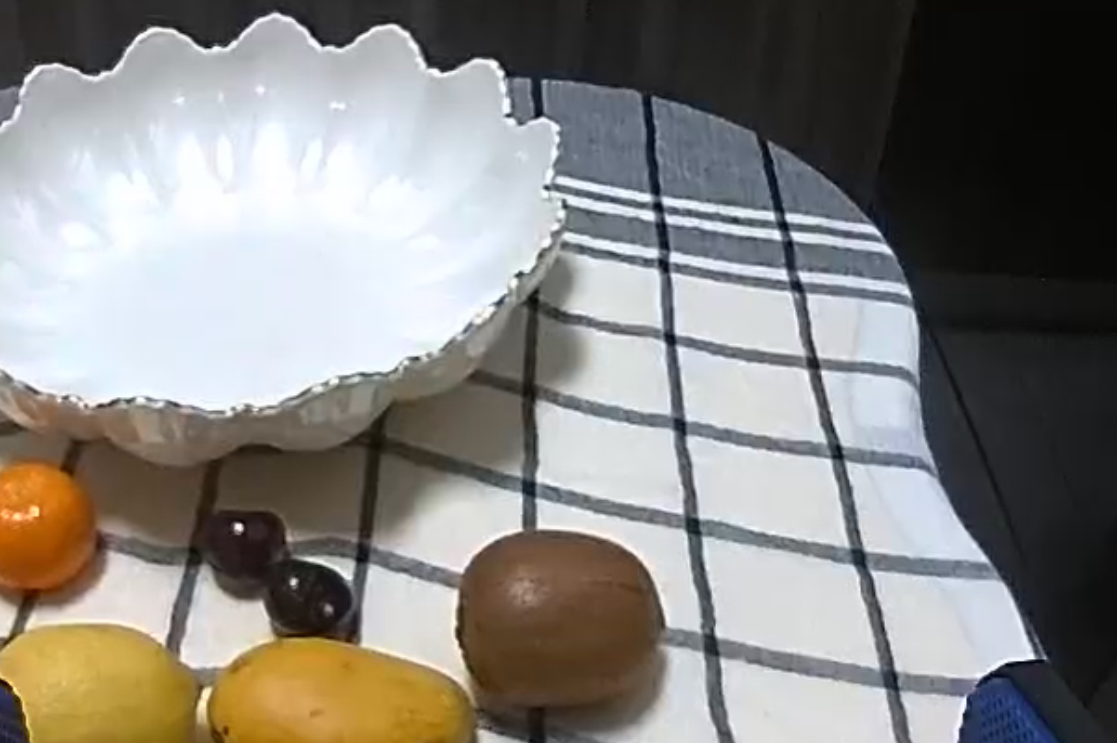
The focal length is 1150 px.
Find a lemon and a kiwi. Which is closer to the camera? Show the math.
Lemon: pixel (97, 710), depth ≈ 28.9 cm
Kiwi: pixel (558, 621), depth ≈ 32.9 cm
Compare the depths: 28.9 < 32.9
Closer: lemon
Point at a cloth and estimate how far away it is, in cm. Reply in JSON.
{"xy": [714, 545], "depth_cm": 40.7}
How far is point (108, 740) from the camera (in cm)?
28.9
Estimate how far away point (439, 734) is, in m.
0.32
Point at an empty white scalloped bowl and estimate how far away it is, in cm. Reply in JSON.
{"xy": [474, 155], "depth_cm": 52.9}
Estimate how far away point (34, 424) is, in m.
0.39
